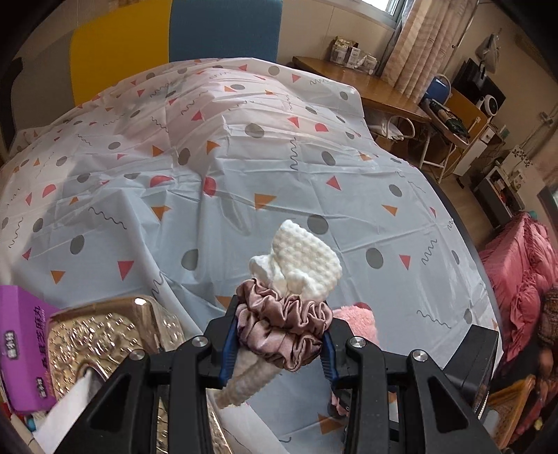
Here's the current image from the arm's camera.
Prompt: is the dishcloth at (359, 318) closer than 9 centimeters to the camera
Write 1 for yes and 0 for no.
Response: 0

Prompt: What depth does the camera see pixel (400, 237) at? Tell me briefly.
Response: It's 30.7 centimeters away.

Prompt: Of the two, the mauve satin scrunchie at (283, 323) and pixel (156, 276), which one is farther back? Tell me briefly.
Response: I'd go with pixel (156, 276).

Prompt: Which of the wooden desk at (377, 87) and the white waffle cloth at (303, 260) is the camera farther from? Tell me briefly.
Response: That's the wooden desk.

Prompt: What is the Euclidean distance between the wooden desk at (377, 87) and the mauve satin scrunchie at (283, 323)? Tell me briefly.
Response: Somewhere around 105.8 centimeters.

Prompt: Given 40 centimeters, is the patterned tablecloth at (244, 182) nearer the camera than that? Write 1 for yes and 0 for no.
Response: 1

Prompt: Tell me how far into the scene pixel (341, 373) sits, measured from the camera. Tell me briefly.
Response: That's 6.2 centimeters.

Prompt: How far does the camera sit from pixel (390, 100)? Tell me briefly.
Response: Close to 62.4 centimeters.

